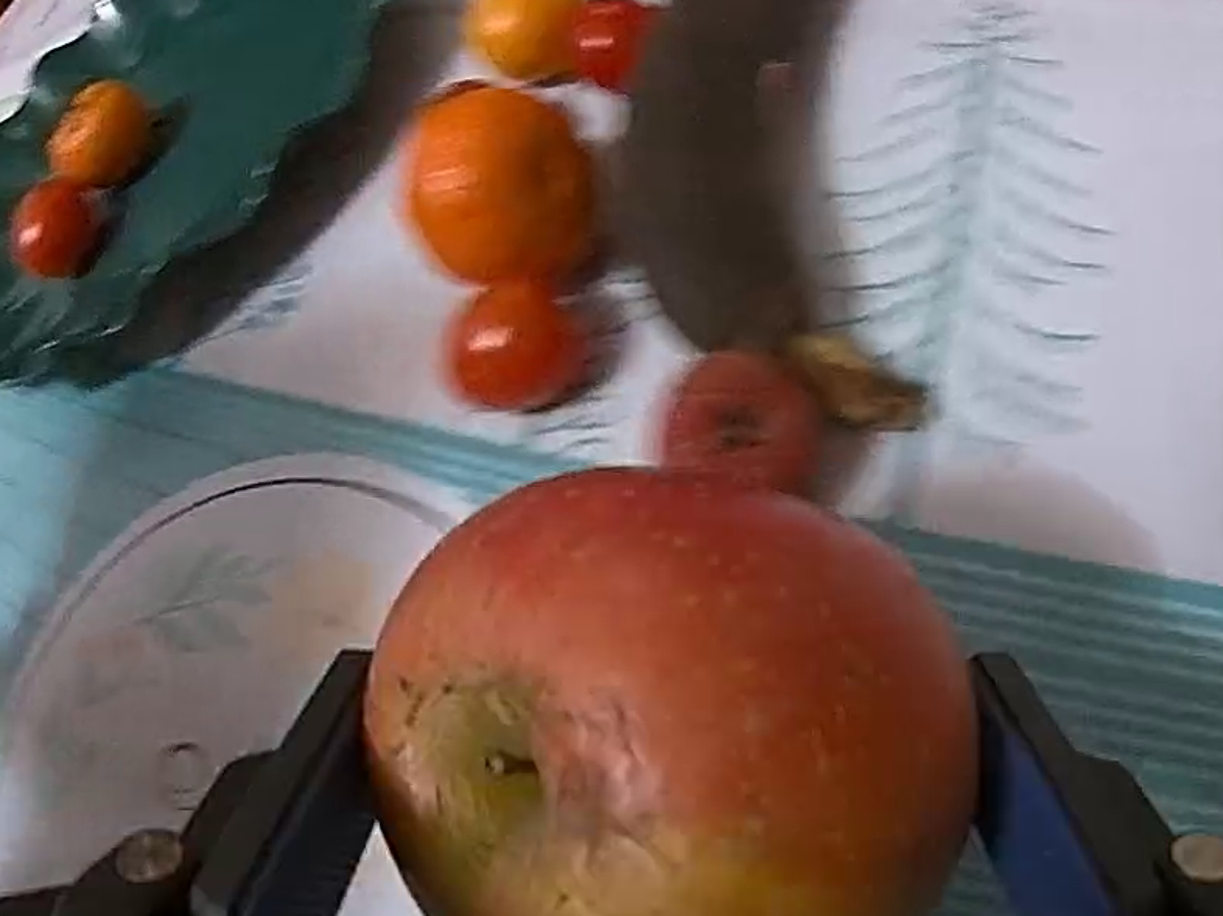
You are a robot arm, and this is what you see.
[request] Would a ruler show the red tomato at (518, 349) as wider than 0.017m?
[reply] yes
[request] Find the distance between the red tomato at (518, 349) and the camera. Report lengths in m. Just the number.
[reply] 0.190
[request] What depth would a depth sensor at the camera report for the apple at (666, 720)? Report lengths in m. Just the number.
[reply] 0.084
